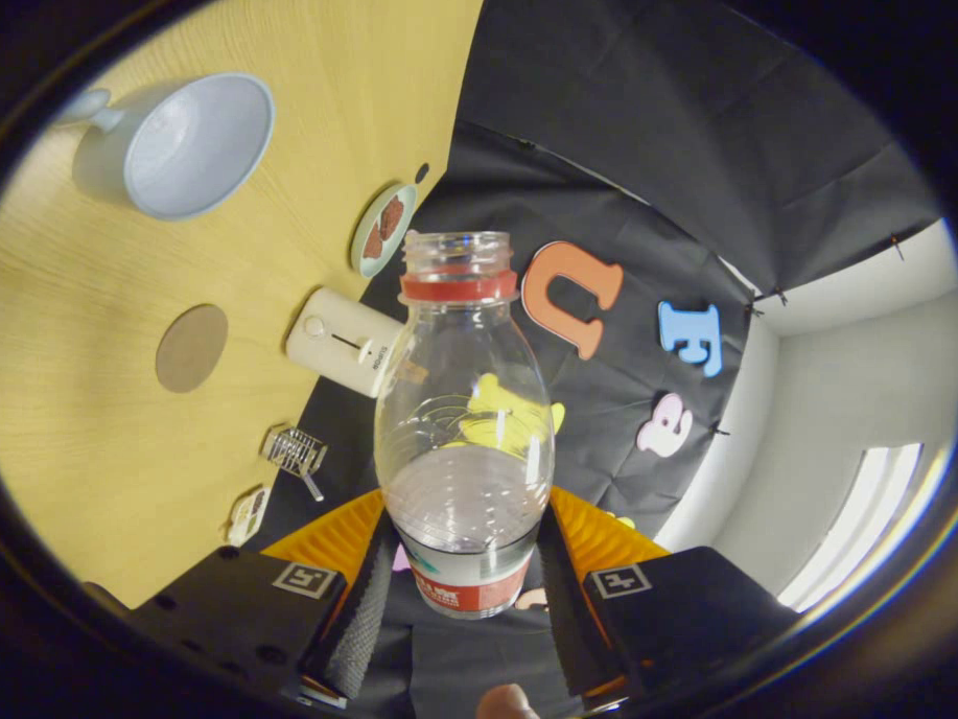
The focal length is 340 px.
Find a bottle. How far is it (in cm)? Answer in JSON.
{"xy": [463, 424], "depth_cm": 8.9}
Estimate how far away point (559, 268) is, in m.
0.95
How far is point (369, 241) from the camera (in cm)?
53.9
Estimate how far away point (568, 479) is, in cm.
96.1
